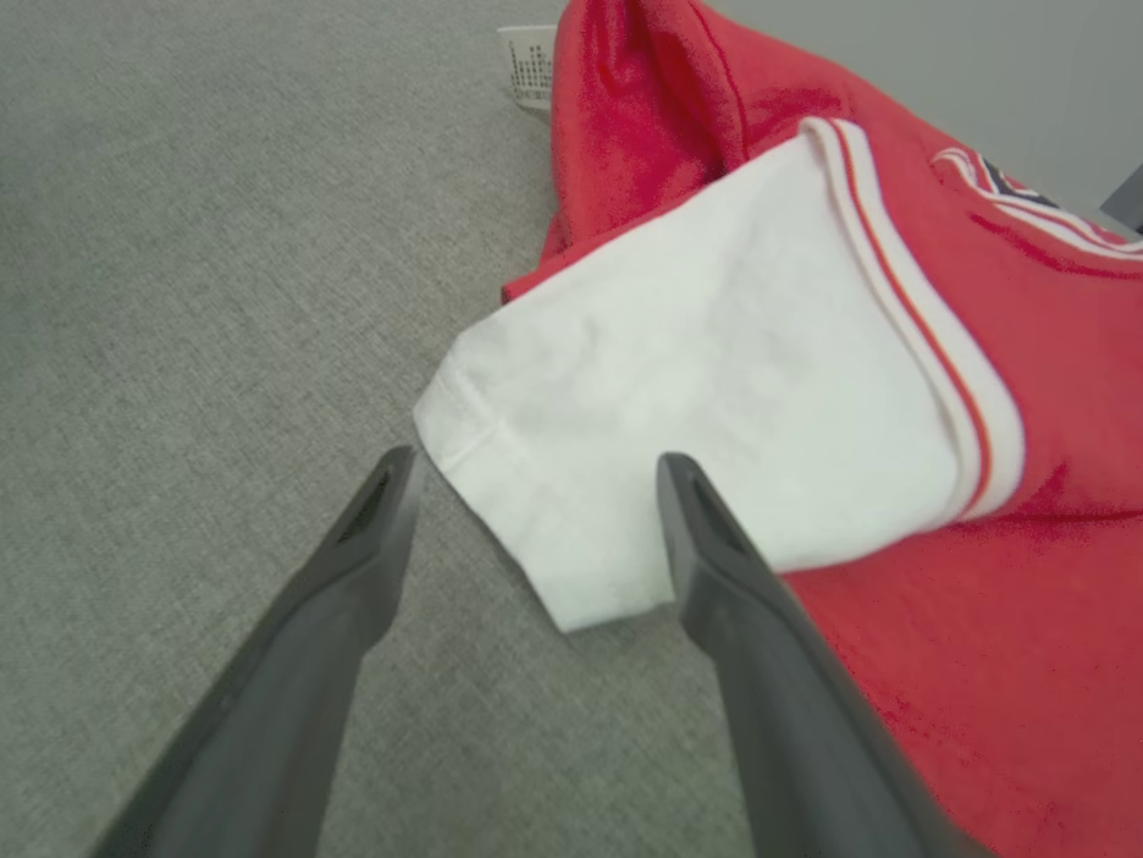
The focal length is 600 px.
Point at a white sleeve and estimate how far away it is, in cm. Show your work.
Location: (707, 344)
Endpoints: (481, 516), (891, 320)
Size in pixels = sqrt((891 - 481)^2 + (516 - 320)^2) = 454 px
Actual size: about 9.7 cm
Distance = focal length * actual size / size in pixels = 600 * 9.7 / 454 = 12.8 cm
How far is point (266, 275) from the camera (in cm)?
16.4
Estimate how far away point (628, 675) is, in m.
0.121
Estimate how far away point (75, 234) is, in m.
0.169
